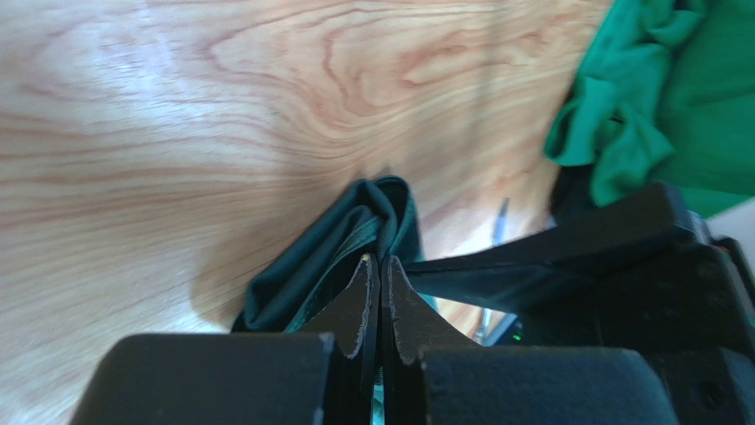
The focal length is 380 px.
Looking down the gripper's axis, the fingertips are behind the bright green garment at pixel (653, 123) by 27.9 centimeters.
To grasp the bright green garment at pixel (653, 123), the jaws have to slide right.
